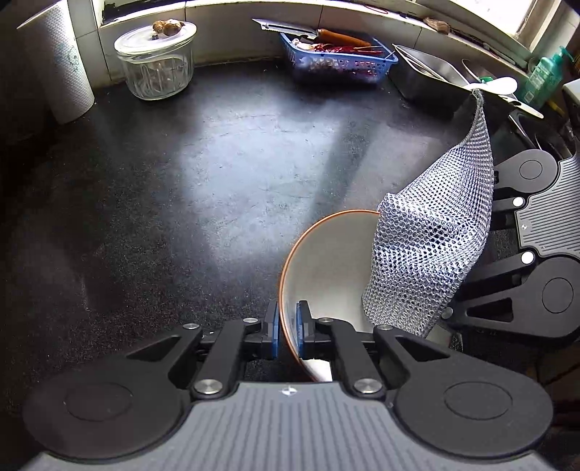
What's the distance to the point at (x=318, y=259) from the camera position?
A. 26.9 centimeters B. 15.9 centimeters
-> B
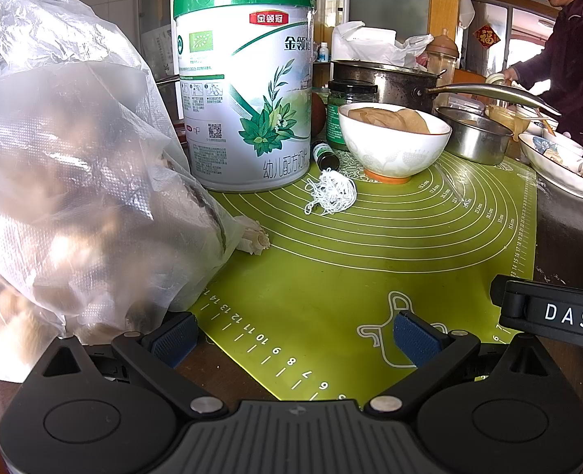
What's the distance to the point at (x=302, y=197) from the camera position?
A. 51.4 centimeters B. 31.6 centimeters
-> B
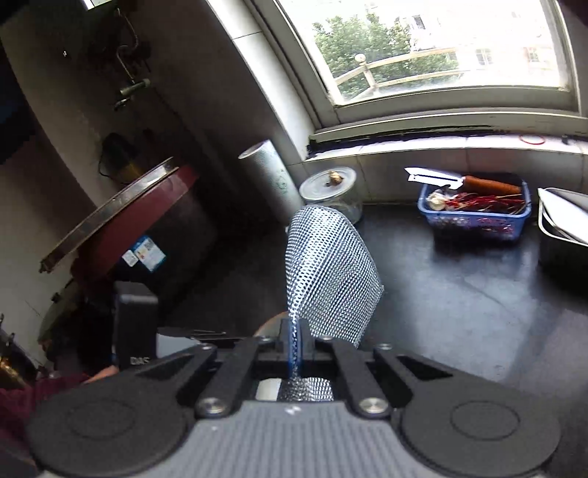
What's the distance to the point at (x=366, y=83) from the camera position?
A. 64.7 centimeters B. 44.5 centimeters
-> B
